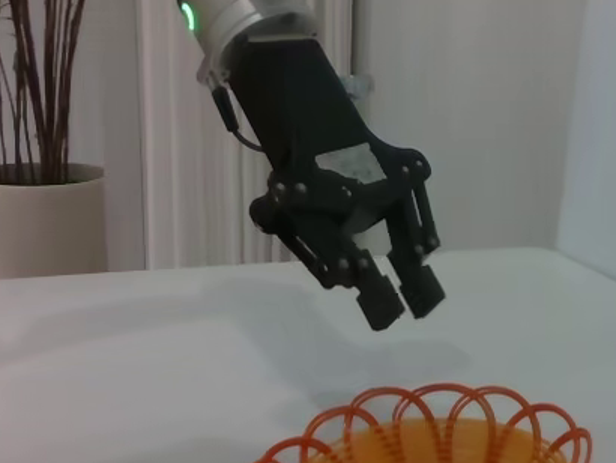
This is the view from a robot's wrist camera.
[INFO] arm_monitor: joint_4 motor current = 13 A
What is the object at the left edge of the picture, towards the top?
A pale pot with dark stems
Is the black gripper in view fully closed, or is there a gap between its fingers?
There's a small gap
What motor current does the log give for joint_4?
The log gives a motor current of 13 A for joint_4.
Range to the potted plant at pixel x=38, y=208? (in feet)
6.8 feet
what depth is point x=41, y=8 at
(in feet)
7.3 feet
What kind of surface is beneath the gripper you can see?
It is a plain, smooth white surface, like a tabletop.
